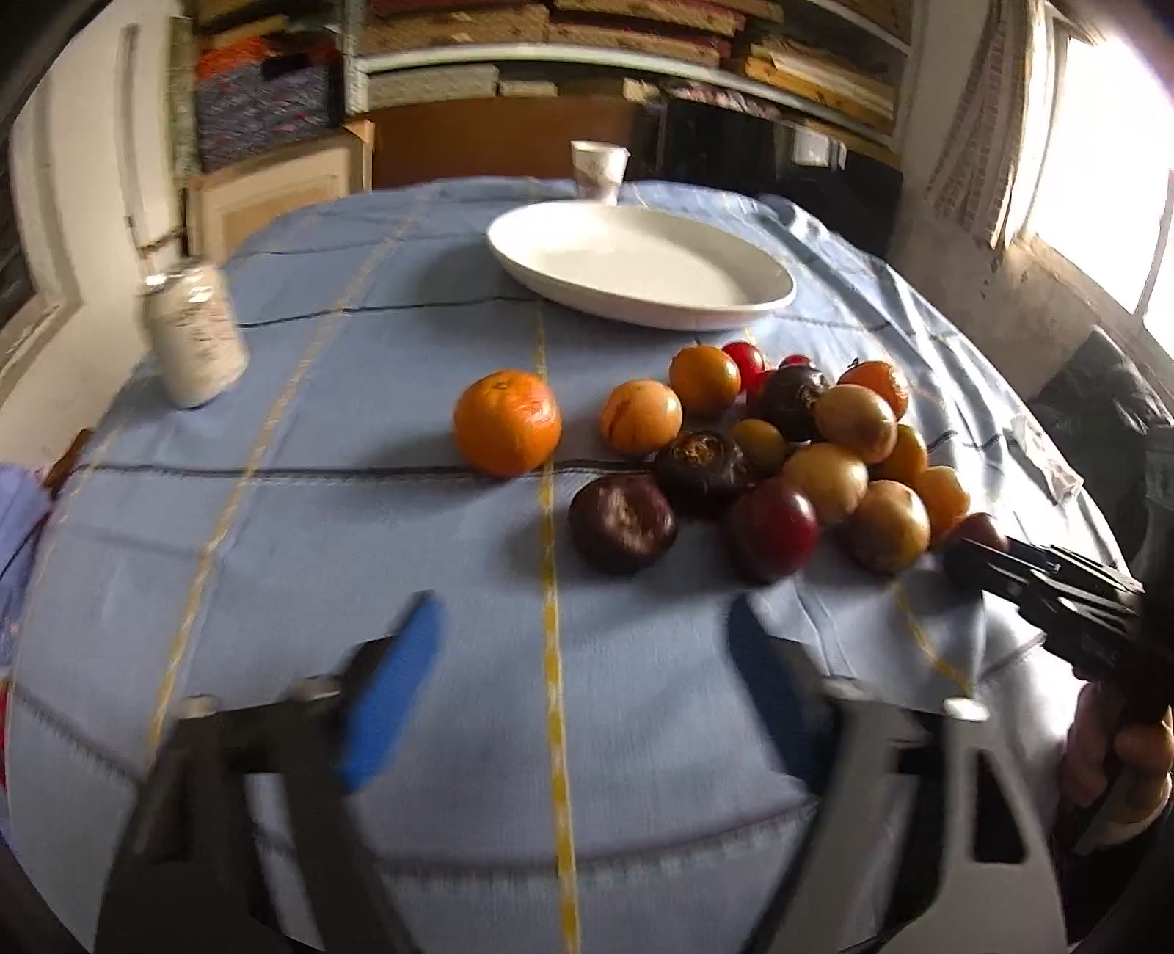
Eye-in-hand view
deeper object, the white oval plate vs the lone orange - The white oval plate
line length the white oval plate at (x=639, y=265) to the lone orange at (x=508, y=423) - 26.8 centimeters
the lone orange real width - 4.7 centimeters
